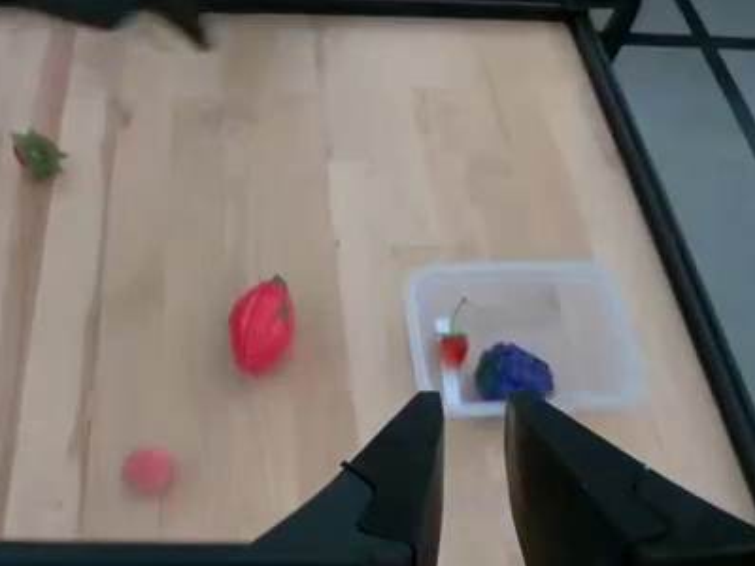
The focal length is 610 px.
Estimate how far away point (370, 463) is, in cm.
7.6
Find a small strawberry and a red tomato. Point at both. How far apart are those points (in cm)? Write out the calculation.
Small strawberry: at (38, 155), depth ≈ 49.8 cm
Red tomato: at (261, 316), depth ≈ 44.2 cm
Offset in the image plane ≈ 23.8 cm
Depth offset = 49.8 − 44.2 = 5.6 cm
Distance = √(offset in the image plane² + depth offset²) = √(23.8² + 5.6²) = 24.4 cm
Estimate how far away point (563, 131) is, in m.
0.641
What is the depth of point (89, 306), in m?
0.470
